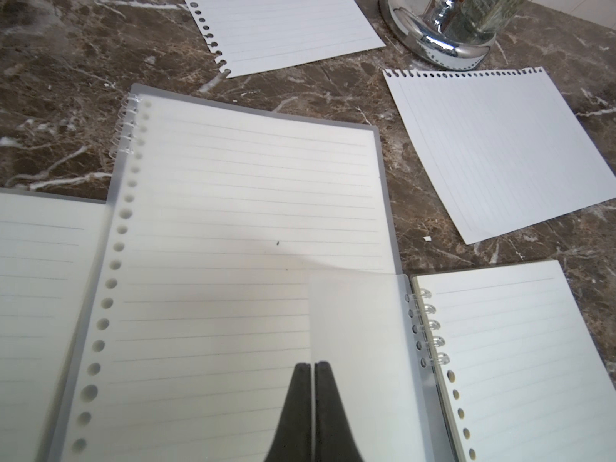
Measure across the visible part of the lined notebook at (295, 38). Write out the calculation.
Physical span ~ 17.7 cm
Edges: (205, 38), (379, 38)
Apparent span = 379 - 205 = 174 px
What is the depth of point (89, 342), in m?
0.13
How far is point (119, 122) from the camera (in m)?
0.17
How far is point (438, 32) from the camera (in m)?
0.29
